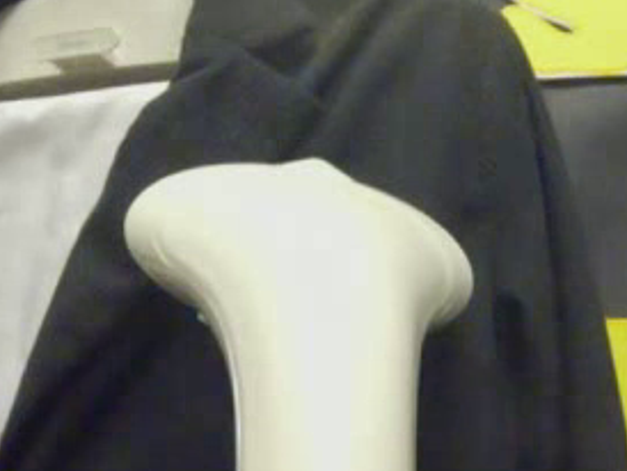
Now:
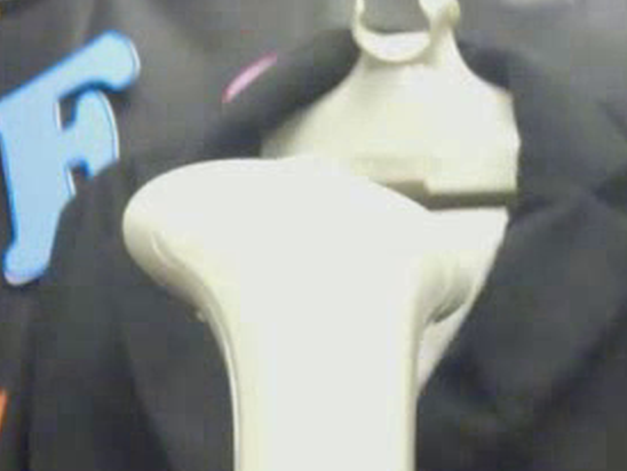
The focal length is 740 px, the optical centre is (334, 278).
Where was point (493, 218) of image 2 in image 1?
[159, 88]
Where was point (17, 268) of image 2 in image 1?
out of view
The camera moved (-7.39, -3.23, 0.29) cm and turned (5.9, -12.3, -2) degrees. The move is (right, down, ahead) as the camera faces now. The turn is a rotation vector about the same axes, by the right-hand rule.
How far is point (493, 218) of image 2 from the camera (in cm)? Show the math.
In image 1: (159, 88)
Lens distortion: too large to triangulate
Depth ≈ 30.8 cm
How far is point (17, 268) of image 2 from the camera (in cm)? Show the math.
In image 1: out of view, so can't triangulate
Depth ≈ 89.1 cm
